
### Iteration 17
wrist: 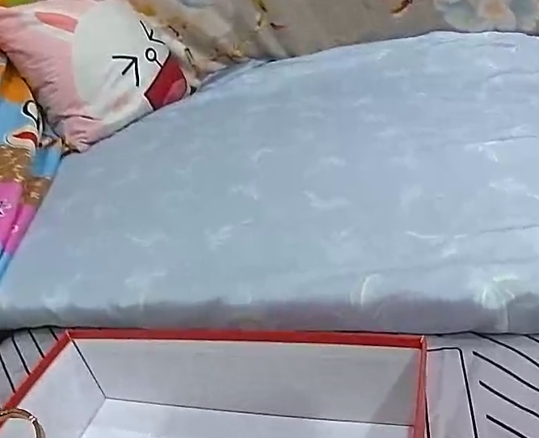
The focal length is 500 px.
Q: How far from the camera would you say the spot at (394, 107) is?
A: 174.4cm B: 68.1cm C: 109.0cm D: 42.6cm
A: B

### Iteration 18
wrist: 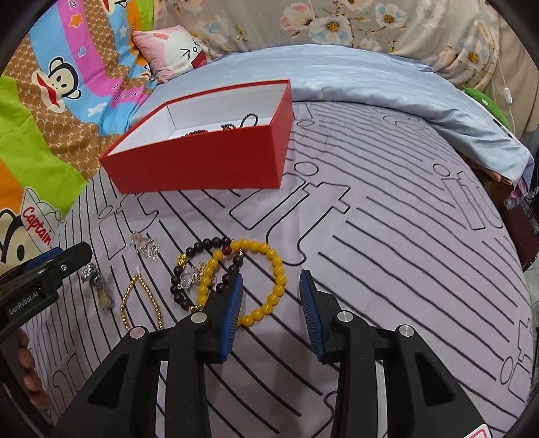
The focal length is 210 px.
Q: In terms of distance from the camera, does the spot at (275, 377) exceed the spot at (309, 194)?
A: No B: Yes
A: A
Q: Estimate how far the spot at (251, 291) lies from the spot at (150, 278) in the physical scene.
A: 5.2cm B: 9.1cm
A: B
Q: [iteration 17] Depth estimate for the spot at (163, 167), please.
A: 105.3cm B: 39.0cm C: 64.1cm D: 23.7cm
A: C
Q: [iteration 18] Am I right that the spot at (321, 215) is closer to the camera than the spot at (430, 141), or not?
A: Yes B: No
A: A
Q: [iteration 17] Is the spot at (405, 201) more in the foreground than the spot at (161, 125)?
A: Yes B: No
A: A
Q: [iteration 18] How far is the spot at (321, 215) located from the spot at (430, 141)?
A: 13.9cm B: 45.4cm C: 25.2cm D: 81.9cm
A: C
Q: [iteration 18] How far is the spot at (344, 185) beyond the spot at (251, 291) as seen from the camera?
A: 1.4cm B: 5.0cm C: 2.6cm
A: B
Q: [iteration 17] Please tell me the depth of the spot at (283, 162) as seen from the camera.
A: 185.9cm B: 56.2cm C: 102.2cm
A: B
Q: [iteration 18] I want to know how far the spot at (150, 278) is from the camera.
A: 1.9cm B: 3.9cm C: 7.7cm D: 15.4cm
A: D
